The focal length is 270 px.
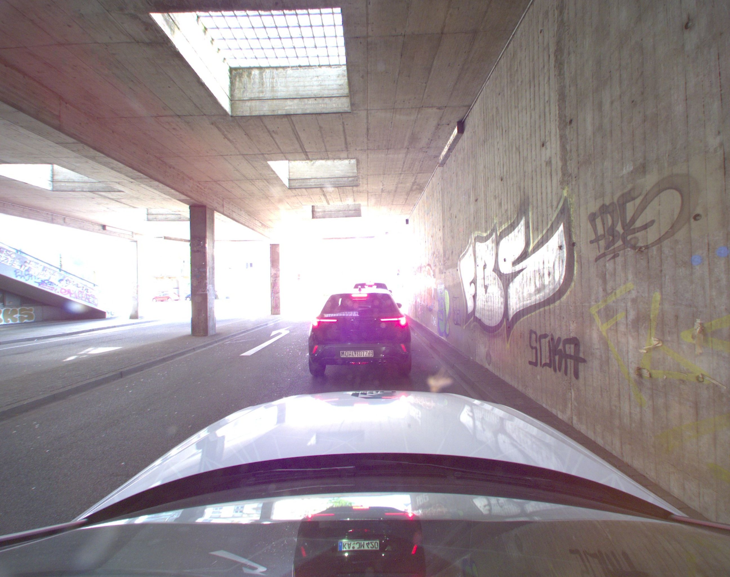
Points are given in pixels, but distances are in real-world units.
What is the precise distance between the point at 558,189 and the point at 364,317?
2.98 meters

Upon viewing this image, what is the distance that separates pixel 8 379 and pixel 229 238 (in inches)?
529

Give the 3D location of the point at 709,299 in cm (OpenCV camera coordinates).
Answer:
(206, 8, 166)

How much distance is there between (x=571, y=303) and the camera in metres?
2.78

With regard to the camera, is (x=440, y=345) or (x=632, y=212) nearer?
(x=632, y=212)

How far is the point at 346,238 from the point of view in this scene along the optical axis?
1779 cm

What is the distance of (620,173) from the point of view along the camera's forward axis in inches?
87.1

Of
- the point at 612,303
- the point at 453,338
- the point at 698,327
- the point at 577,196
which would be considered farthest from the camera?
the point at 453,338

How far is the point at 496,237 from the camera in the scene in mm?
4298

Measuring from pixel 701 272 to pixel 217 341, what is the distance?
30.1ft

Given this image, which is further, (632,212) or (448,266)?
(448,266)

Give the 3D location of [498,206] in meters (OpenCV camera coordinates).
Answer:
(2.00, -1.23, 4.24)

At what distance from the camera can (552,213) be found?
3.01m

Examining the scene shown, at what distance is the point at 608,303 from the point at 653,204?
811 mm

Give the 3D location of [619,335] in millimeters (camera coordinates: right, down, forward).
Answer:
(2049, 392, 2241)

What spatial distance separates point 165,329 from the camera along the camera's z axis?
439 inches

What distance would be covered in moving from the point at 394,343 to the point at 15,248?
17306mm

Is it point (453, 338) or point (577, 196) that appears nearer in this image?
point (577, 196)

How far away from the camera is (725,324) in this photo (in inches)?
62.3

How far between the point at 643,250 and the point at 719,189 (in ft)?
1.73

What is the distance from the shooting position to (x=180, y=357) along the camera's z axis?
618 centimetres

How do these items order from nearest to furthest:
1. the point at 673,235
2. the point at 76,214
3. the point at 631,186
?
the point at 673,235
the point at 631,186
the point at 76,214

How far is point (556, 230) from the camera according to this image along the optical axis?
293cm
